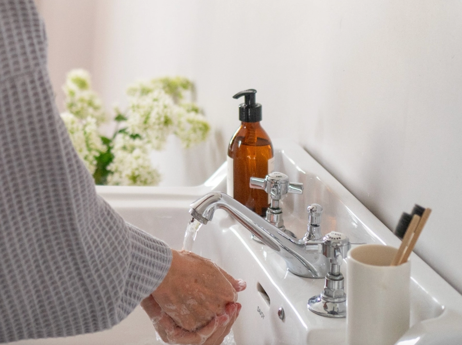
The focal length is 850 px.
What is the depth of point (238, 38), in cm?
170.5
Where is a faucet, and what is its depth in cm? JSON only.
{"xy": [268, 234], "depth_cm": 110.9}
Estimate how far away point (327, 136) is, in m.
1.329
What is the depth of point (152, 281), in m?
1.027
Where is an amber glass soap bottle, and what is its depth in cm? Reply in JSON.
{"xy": [249, 155], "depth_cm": 130.6}
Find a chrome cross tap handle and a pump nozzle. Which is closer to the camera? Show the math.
Chrome cross tap handle: pixel (333, 279), depth ≈ 103.0 cm
Pump nozzle: pixel (249, 107), depth ≈ 128.6 cm
Comparison: 103.0 < 128.6
Closer to the camera: chrome cross tap handle
